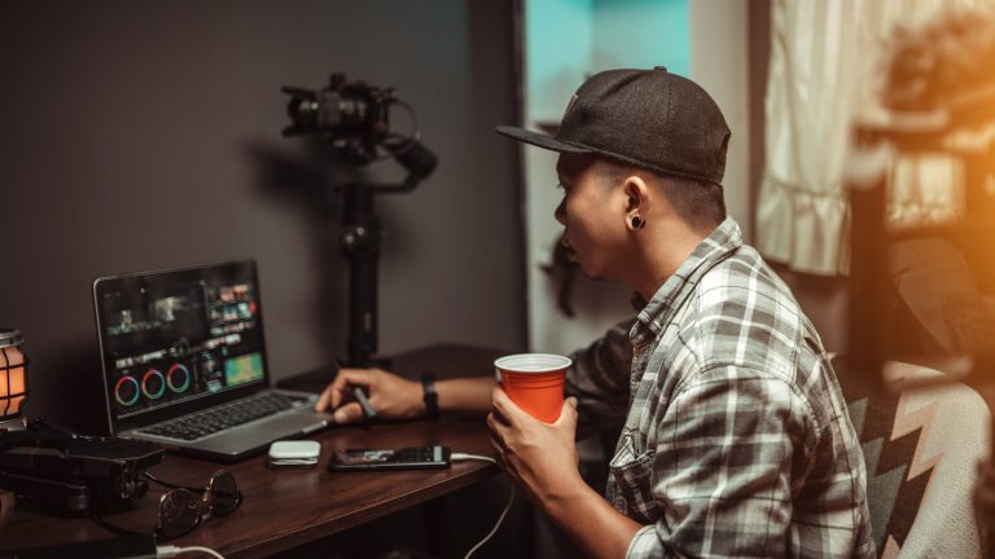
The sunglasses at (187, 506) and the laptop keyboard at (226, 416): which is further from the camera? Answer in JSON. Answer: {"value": "laptop keyboard"}
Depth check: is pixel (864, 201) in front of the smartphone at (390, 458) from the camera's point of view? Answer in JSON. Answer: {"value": true}
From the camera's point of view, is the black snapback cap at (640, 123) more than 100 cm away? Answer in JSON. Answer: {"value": true}
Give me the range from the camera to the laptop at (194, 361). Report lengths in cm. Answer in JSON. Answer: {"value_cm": 181.6}
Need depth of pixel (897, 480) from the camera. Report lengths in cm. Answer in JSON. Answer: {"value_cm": 154.1}
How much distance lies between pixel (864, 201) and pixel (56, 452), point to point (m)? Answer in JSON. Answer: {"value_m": 0.975}
